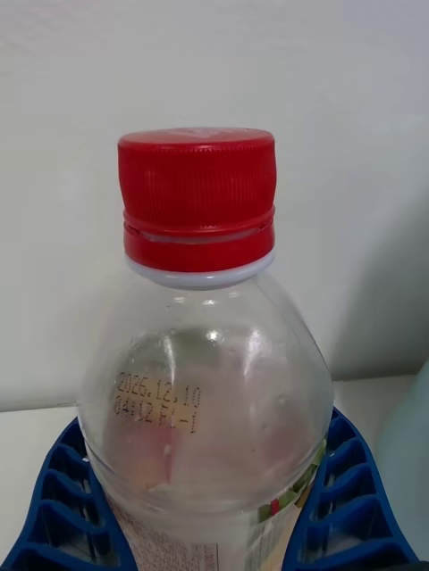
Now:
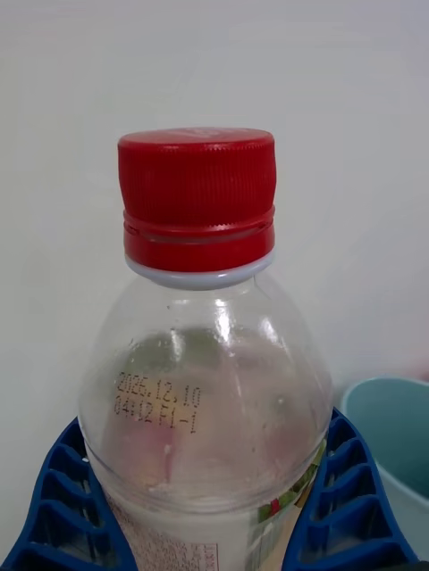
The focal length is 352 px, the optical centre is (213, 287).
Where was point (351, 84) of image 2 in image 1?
out of view
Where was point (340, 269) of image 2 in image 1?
out of view
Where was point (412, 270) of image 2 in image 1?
out of view
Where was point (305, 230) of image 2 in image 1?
out of view
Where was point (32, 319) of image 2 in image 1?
out of view
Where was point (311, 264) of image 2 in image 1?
out of view
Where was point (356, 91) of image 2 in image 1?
out of view
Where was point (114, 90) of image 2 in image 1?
out of view
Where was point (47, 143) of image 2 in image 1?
out of view
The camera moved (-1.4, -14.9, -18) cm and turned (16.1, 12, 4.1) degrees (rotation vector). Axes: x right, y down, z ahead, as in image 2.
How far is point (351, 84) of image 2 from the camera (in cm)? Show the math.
Same point in image 1: out of view, so can't triangulate
Depth ≈ 26.5 cm
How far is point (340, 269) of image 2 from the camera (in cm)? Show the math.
Same point in image 1: out of view, so can't triangulate
Depth ≈ 32.3 cm
